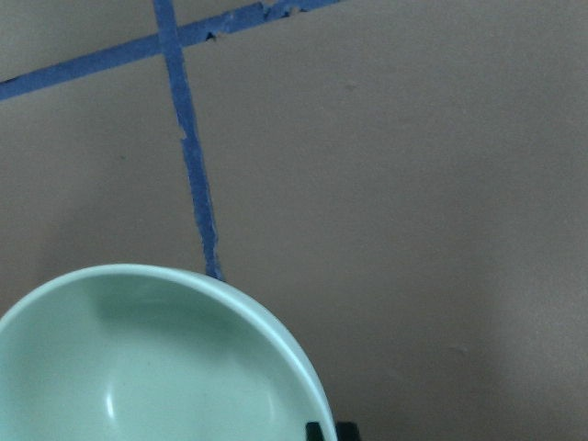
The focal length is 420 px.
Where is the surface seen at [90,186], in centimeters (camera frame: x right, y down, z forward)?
(-10.5, -1.6, 21.7)

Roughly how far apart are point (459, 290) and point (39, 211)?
0.21 meters

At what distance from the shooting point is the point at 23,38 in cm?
21.8

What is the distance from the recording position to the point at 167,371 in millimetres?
187

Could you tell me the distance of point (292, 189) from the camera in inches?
7.76

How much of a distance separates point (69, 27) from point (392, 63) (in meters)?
0.16

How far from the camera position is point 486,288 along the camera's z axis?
0.18 meters

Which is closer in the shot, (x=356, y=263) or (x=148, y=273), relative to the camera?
(x=148, y=273)

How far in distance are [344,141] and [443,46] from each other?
0.187 feet

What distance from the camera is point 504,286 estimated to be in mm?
183

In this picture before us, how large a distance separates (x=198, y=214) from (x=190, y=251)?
0.062ft

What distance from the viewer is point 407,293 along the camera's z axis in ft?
0.63

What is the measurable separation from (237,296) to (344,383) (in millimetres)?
67

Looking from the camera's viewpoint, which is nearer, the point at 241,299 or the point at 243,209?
the point at 241,299

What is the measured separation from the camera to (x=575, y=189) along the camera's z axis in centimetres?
17.4

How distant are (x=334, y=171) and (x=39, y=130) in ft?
0.51

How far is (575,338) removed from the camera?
179 mm

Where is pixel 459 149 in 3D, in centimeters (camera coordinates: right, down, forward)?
(7.1, -3.0, 18.2)

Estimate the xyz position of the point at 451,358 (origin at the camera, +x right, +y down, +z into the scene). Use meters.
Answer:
(0.070, 0.062, 0.189)

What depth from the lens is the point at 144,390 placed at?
18.9 centimetres
